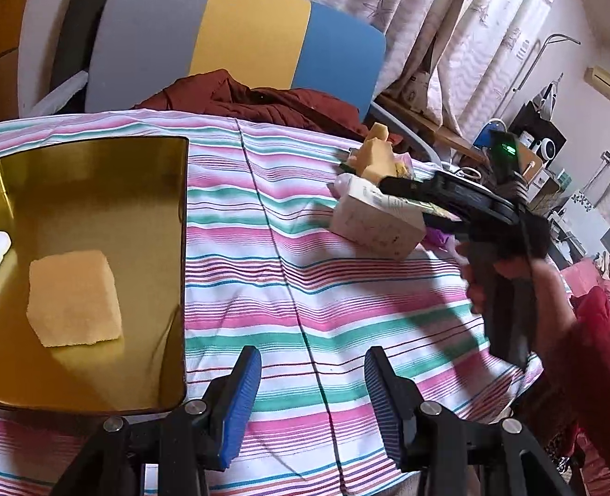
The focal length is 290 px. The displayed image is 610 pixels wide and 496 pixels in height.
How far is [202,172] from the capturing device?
1.056 feet

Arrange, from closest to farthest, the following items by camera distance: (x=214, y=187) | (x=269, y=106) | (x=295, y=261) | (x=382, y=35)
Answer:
1. (x=295, y=261)
2. (x=214, y=187)
3. (x=269, y=106)
4. (x=382, y=35)

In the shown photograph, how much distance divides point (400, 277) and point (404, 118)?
1.177 meters

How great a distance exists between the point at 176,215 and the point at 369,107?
1119 millimetres

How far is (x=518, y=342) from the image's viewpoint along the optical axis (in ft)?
0.630

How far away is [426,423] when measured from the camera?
0.068m

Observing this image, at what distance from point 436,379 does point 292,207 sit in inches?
9.51

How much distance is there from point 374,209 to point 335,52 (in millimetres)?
966

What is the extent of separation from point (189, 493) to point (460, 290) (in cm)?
36.9

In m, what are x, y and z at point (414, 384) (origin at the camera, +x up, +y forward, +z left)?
(-0.048, 0.087, -0.039)

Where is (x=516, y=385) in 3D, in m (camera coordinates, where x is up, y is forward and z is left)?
(-0.159, 0.244, -0.258)

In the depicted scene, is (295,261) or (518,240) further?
(295,261)

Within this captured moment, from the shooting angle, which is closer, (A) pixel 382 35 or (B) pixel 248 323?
(B) pixel 248 323

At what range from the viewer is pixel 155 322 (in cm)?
18.1

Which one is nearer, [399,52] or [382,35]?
[382,35]

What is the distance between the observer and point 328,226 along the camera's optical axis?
32.5cm

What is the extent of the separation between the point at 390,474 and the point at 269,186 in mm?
333

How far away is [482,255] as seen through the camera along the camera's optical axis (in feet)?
0.750

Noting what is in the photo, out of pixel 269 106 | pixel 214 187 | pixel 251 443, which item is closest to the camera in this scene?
pixel 251 443

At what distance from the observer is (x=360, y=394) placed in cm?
19.2

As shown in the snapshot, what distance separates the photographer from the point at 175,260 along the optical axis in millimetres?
226

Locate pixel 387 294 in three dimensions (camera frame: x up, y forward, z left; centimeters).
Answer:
(-4.6, 27.6, -8.3)

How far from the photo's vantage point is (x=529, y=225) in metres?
0.186
